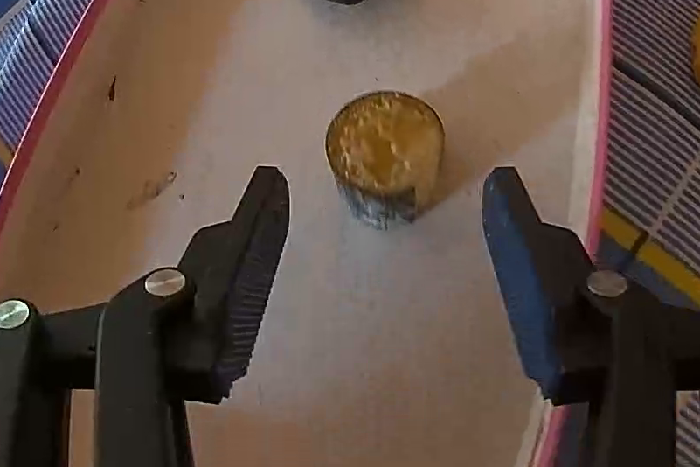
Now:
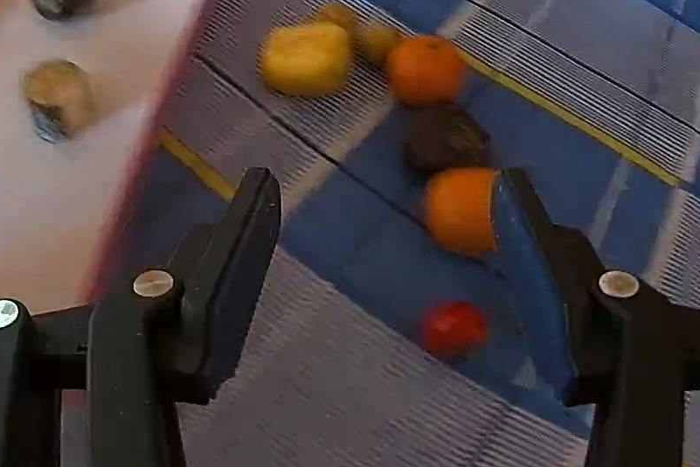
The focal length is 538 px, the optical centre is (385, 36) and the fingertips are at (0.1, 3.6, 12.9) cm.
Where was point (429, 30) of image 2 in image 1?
out of view
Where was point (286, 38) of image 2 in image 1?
out of view
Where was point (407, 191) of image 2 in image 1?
out of view
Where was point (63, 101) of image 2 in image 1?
[410, 174]
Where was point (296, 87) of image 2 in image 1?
out of view
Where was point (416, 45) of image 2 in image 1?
out of view
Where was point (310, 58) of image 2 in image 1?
out of view
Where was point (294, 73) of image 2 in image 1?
out of view
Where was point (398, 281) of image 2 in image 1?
out of view
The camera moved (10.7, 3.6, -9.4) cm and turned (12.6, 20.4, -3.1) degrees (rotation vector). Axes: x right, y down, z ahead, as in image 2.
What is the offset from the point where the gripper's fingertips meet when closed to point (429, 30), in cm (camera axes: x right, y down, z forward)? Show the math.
Match in image 1: out of view, so can't triangulate
Estimated depth ≈ 33.2 cm
Right of the camera = (x - centre x) × depth / focal length = (429 - 385) × 33.2 / 538 = 2.7 cm
Down from the camera = (y - centre y) × depth / focal length = (30 - 36) × 33.2 / 538 = -0.4 cm
Offset = (right, down, depth) - fingertips = (2.7, -0.4, 33.2) - (0.1, 3.6, 12.9) = (2.6, -4.0, 20.3) cm
Is that point where the fingertips would close? no
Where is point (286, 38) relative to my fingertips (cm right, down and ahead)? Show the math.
Match in image 1: out of view, so can't triangulate
Estimated depth ≈ 27.7 cm
Right of the camera = (x - centre x) × depth / focal length = (286 - 385) × 27.7 / 538 = -5.1 cm
Down from the camera = (y - centre y) × depth / focal length = (38 - 36) × 27.7 / 538 = 0.1 cm
Offset = (right, down, depth) - fingertips = (-5.1, 0.1, 27.7) - (0.1, 3.6, 12.9) = (-5.2, -3.5, 14.8) cm
Is that point where the fingertips would close? no
